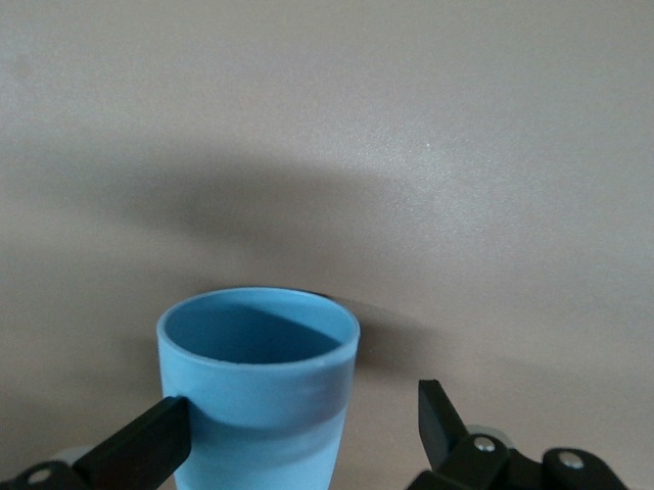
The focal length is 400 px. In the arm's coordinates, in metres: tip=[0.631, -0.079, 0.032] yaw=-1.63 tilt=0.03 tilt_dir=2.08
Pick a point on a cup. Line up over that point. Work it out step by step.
Cup: pixel (254, 387)
Going straight down, the gripper lands at: (303, 390)
Offset right in the image ≈ -0.014 m
Offset up in the image ≈ 0.016 m
Image right, in the arm's axes = (cos(yaw), sin(yaw)) = (cos(-1.63), sin(-1.63)) = (-0.059, -0.998)
Image up, in the arm's axes = (-sin(yaw), cos(yaw)) = (0.998, -0.059)
Move = offset right × image right + offset up × image up = -0.014 × (-0.059, -0.998) + 0.016 × (0.998, -0.059) = (0.017, 0.013) m
Goal = tip + move = (0.631, -0.079) + (0.017, 0.013) = (0.648, -0.066) m
Distance to move = √(0.017² + 0.013²) = 0.021 m
Lined up already (within 0.02 m)? 0.021 ≥ 0.02, so no
